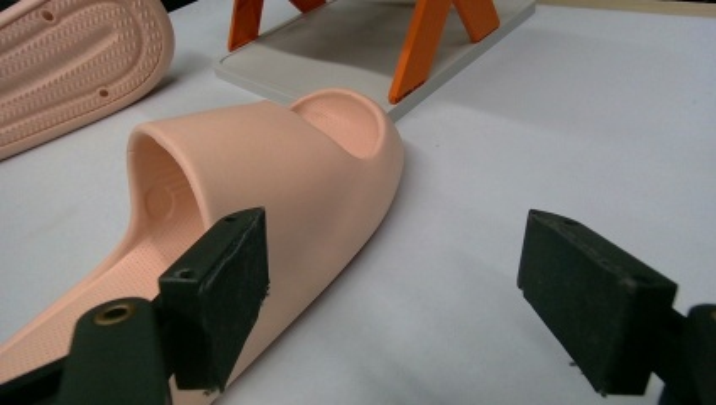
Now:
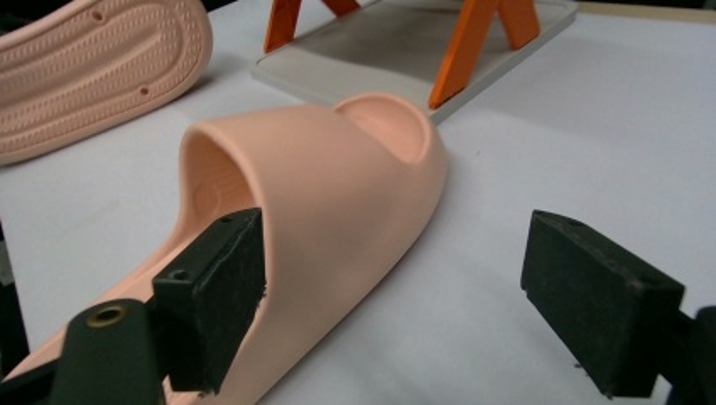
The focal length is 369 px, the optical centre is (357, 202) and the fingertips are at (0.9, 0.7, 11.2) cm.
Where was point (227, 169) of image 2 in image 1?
[175, 171]
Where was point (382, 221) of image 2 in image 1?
[334, 218]
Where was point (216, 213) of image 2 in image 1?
[172, 216]
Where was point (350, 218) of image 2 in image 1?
[299, 216]
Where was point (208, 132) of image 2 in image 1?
[150, 134]
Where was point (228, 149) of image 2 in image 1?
[171, 150]
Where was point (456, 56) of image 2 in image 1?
[414, 49]
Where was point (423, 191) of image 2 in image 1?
[376, 187]
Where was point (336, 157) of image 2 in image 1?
[285, 156]
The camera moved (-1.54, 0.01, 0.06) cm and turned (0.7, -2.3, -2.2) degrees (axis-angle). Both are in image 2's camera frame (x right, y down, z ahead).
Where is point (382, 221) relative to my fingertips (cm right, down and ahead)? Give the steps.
In image 1: (334, 218)
Lens distortion: small
With the camera's turn undone = (334, 218) rotated by (-0.7, 2.3, 2.2) degrees = (348, 222)
Shift in x = 348 - 382 = -34 px
Pixels from centre = 348 - 357 = -9 px
Depth = (focal length * move right - pixels from centre * move ahead) / shift = (369 * (-1.54) - (-9) * 0.06) / (-34) = (-568.26 - (-0.54)) / (-34) = -567.72 / (-34) = 16.7 cm
Right of the camera = (x - centre x) * depth / focal length = (382 - 357) * 16.7 / 369 = 1.1 cm
Down from the camera = (y - centre y) * depth / focal length = (221 - 202) * 16.7 / 369 = 0.9 cm
From the fingertips = (right, down, depth) - fingertips = (1.1, 0.9, 16.7) - (0.9, 0.7, 11.2) = (0.2, 0.2, 5.5) cm
Between the fingers? no
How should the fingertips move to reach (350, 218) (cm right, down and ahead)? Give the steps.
In image 1: (299, 216)
Lens distortion: small
With the camera's turn undone = (299, 216) rotated by (-0.7, 2.3, 2.2) degrees = (313, 218)
Shift in x = 313 - 350 = -37 px
Pixels from centre = 313 - 357 = -44 px
Depth = (focal length * move right - pixels from centre * move ahead) / shift = (369 * (-1.54) - (-44) * 0.06) / (-37) = (-568.26 - (-2.64)) / (-37) = -565.62 / (-37) = 15.3 cm
Right of the camera = (x - centre x) * depth / focal length = (350 - 357) * 15.3 / 369 = -0.3 cm
Down from the camera = (y - centre y) * depth / focal length = (218 - 202) * 15.3 / 369 = 0.7 cm
From the fingertips = (right, down, depth) - fingertips = (-0.3, 0.7, 15.3) - (0.9, 0.7, 11.2) = (-1.2, 0.0, 4.1) cm
Between the fingers? no
